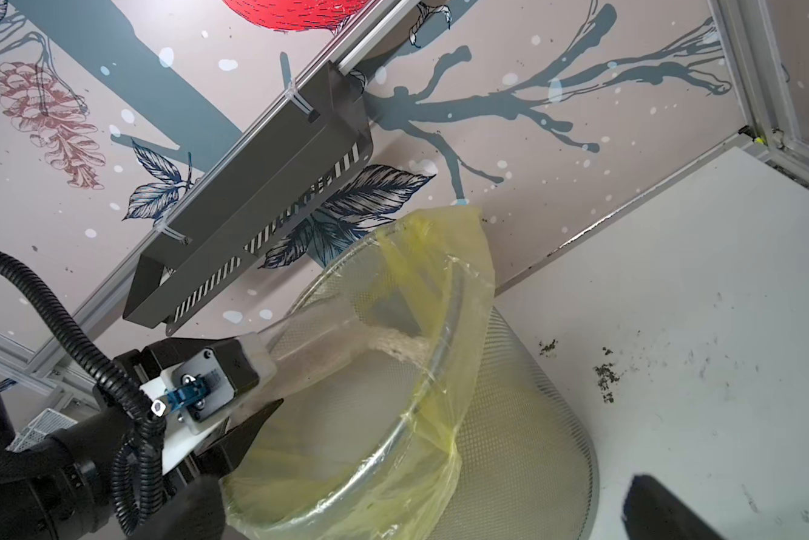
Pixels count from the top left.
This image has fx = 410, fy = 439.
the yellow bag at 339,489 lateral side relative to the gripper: left
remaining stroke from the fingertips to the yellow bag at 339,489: 9.1 cm
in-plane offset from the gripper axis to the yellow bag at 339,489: left by 4.9 cm, down by 12.2 cm
